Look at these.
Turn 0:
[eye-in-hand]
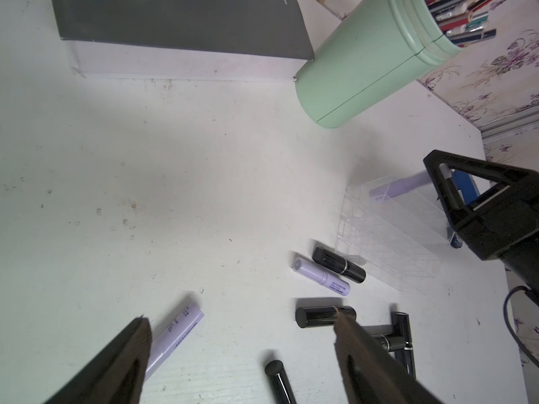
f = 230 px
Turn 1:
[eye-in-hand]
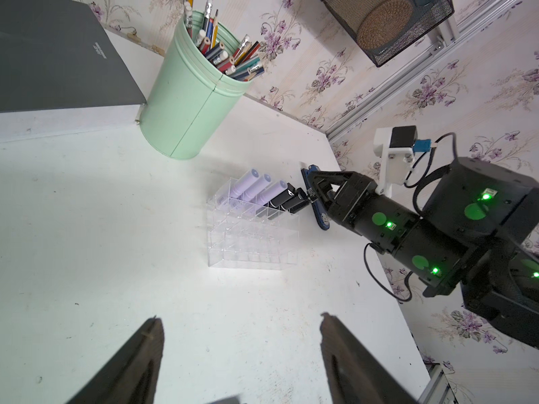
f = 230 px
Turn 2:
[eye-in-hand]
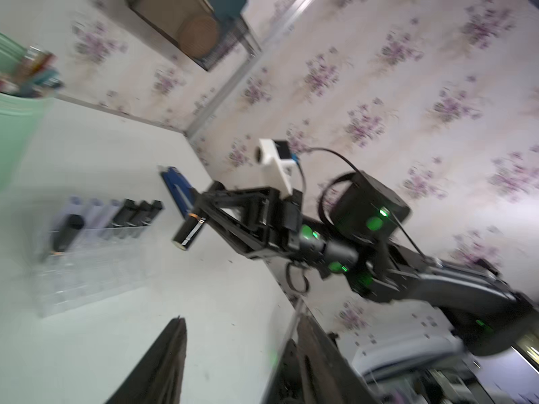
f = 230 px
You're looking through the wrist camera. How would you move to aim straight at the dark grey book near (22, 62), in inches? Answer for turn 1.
left 9, up 4
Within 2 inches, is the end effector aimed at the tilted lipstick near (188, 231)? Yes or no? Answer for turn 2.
No.
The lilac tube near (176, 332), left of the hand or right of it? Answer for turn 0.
left
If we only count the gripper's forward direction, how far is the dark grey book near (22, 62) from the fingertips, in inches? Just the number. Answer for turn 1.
8
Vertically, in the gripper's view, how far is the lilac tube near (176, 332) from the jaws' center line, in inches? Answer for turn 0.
down 4
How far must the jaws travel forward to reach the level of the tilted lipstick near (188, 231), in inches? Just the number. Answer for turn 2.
5
